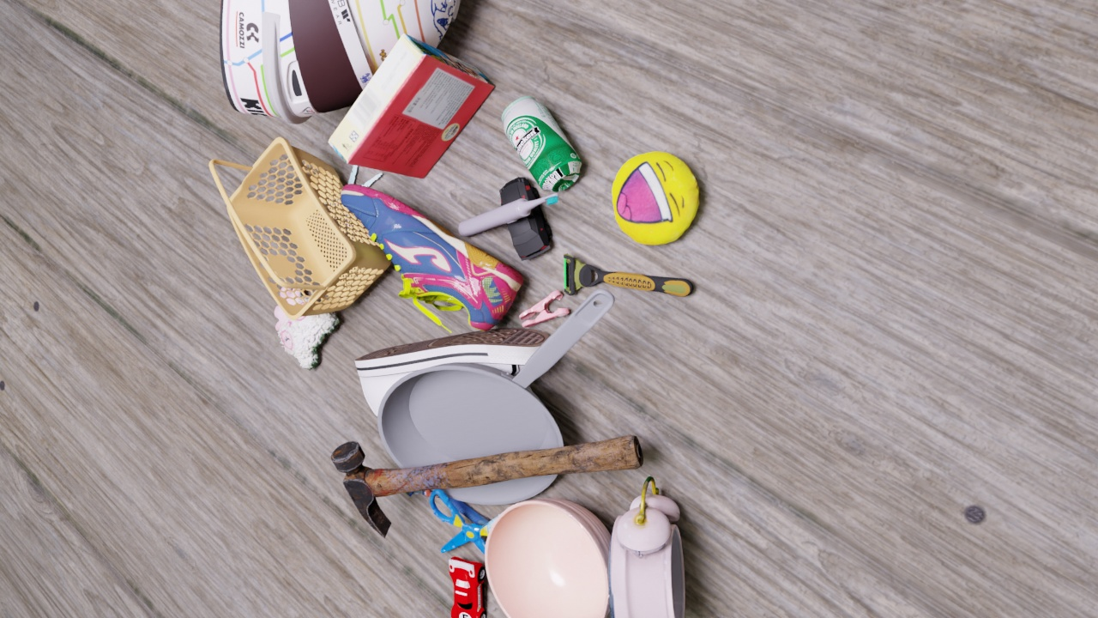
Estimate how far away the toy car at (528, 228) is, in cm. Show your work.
Opposite edges: (513, 179), (538, 256)
Actual size parallel to the image plane ≈ 8.9 cm
Size in pixels = √((538 - 513)² + (256 - 179)²) = 81 px
Focal length ≈ 790 px
Distance = focal length × actual size / size in pixels = 790 × 8.9 / 81 = 86.8 cm
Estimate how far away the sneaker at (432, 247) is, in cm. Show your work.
Opposite edges: (341, 202), (512, 304)
Actual size parallel to the image plane ≈ 22.3 cm
Size in pixels = √((512 - 341)² + (304 - 202)²) = 199 px
Distance = focal length × actual size / size in pixels = 790 × 22.3 / 199 = 88.5 cm
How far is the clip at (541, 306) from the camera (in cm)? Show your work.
Opposite edges: (522, 326), (568, 307)
Actual size parallel to the image plane ≈ 5.5 cm
Size in pixels = √((568 - 522)² + (326 - 307)²) = 50 px
Distance = focal length × actual size / size in pixels = 790 × 5.5 / 50 = 86.9 cm
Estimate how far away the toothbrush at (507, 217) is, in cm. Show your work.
Opposite edges: (459, 232), (557, 195)
Actual size parallel to the image plane ≈ 11.1 cm
Size in pixels = √((557 - 459)² + (232 - 195)²) = 105 px
Distance = focal length × actual size / size in pixels = 790 × 11.1 / 105 = 83.5 cm
